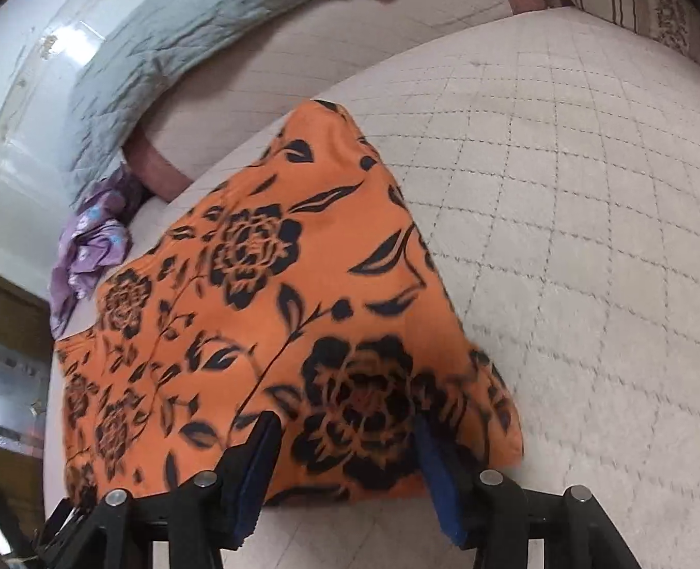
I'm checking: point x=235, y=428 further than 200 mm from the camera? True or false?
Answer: False
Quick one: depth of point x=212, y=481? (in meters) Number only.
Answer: 0.07
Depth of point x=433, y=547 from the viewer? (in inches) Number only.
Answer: 4
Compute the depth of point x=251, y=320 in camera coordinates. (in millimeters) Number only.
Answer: 170
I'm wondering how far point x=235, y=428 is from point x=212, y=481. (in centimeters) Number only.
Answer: 8
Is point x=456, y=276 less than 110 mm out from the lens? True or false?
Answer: False
